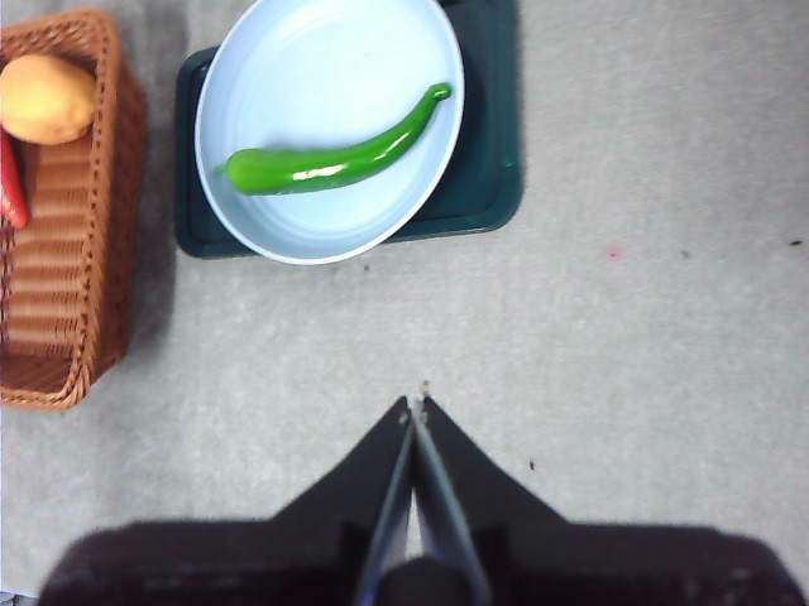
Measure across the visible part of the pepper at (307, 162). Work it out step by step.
Real span ~ 13.8 cm
Edge pixels: (234, 187), (427, 122)
Span in the image = sqrt((427 - 234)**2 + (187 - 122)**2) = 204 px
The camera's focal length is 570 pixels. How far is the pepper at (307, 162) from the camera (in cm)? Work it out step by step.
Depth = focal length * real span / span in the image = 570 * 13.8 / 204 = 38.6 cm
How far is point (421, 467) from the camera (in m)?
0.11
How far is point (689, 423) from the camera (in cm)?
31.2
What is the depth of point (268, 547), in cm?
5.5
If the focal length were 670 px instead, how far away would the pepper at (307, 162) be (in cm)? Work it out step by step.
Depth = focal length * real span / span in the image = 670 * 13.8 / 204 = 45.3 cm
